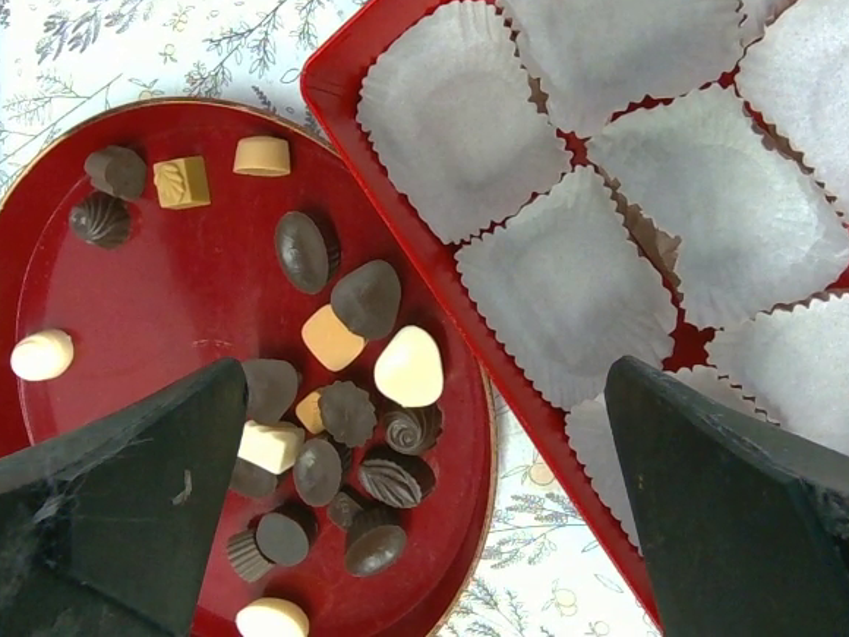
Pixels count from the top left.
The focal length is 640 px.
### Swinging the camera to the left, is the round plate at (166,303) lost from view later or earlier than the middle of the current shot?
later

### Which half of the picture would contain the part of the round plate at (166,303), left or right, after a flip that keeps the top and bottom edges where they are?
right

